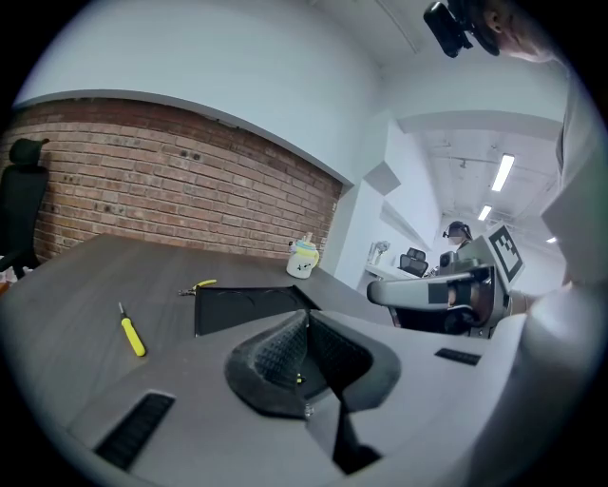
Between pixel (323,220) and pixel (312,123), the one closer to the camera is pixel (312,123).
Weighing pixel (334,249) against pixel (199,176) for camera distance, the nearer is pixel (199,176).
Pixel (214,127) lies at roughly 56.2 centimetres from the camera.
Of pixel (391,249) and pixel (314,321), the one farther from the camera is pixel (391,249).
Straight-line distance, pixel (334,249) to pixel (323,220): 25.5 centimetres.
